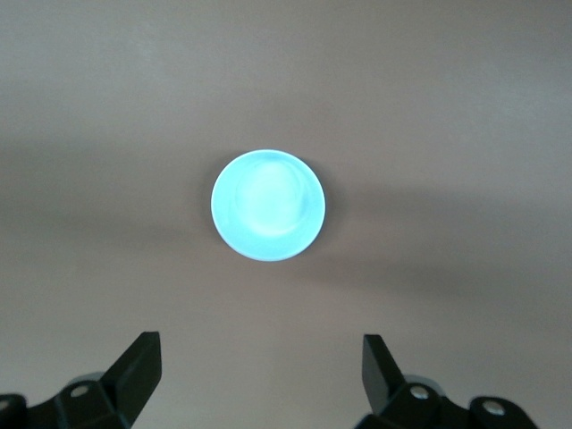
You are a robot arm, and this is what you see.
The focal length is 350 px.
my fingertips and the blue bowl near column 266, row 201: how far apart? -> Distance is 9.7 inches.
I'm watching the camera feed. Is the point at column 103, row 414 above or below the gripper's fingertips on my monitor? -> The point at column 103, row 414 appears below the gripper's fingertips in the camera image.
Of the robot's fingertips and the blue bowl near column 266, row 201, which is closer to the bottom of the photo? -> The robot's fingertips are closer to the bottom edge than the blue bowl near column 266, row 201.
